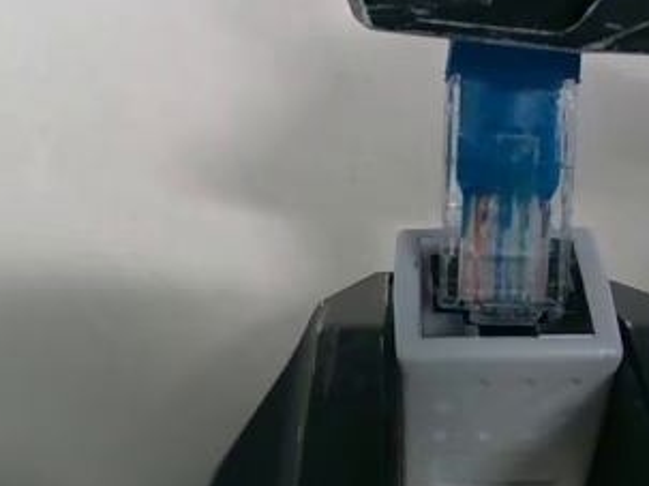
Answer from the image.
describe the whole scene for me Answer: A see-through plug with a blue cable end and several colored wires inside is lined up with the opening of a pale plastic socket block. Dark parts flank the block, and another dark piece is above the plug. The background is a plain, blurry pale surface with soft shadows.
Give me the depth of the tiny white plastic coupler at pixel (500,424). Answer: The depth is 3.1 inches.
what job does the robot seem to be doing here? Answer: It seems to be plugging a network cable connector into a socket, or pulling it out.
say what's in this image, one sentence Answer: A clear modular plug with a blue cable end and colored wires sits at the opening of a light grey or white socket block, with dark gripper-like parts around them.
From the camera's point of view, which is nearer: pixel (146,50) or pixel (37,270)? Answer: pixel (37,270)
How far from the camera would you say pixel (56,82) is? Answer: It's about 5.4 inches away.
